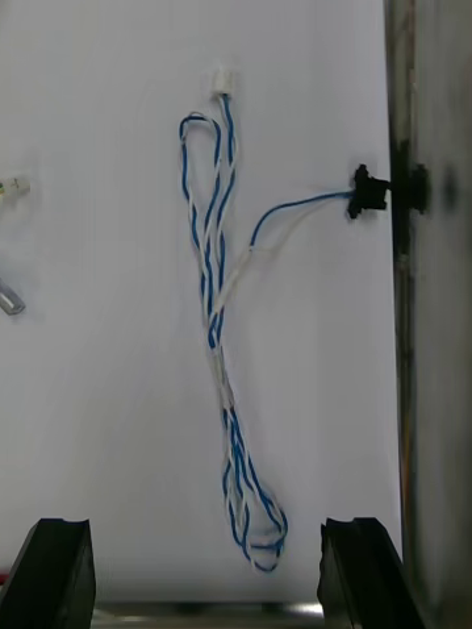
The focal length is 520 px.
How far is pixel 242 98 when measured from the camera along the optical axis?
149 millimetres

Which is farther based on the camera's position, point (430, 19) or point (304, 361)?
point (304, 361)

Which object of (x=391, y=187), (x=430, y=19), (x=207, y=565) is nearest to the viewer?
(x=430, y=19)

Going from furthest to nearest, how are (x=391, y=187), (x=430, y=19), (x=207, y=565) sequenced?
1. (x=207, y=565)
2. (x=391, y=187)
3. (x=430, y=19)

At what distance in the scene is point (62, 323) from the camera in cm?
16.4

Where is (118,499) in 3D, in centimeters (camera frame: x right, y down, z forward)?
(-4.0, 6.2, 17.7)

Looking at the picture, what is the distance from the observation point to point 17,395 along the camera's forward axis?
0.557 ft

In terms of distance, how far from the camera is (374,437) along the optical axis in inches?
6.70

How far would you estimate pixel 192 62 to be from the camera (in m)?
0.147

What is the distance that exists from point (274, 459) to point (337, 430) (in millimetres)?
22

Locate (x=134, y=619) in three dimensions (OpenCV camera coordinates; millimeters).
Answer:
(-35, 104, 181)

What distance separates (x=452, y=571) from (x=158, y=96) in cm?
16.2

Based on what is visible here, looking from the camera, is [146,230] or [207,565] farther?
[207,565]

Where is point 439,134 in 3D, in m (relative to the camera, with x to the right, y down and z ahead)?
(0.054, -0.048, 0.137)

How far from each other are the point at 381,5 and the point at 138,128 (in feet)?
0.256

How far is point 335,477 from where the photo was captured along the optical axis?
0.568 feet

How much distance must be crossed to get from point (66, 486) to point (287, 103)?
0.468ft

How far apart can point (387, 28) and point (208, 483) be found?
0.491 feet

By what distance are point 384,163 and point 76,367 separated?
115mm

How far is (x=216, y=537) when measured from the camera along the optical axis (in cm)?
17.8

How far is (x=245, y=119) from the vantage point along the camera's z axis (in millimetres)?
150

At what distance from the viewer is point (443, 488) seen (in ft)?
0.505
